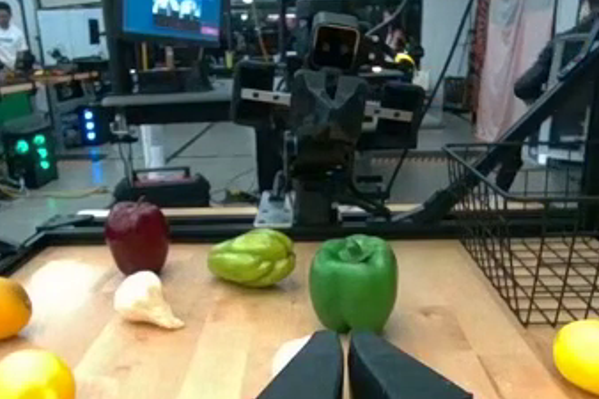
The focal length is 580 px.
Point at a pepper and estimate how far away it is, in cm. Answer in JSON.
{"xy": [355, 261], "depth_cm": 48.5}
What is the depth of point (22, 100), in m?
5.015
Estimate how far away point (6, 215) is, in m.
4.377
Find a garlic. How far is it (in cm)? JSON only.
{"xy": [139, 298], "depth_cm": 53.0}
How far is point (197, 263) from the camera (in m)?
0.694
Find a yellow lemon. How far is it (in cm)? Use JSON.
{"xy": [32, 378], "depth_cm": 38.1}
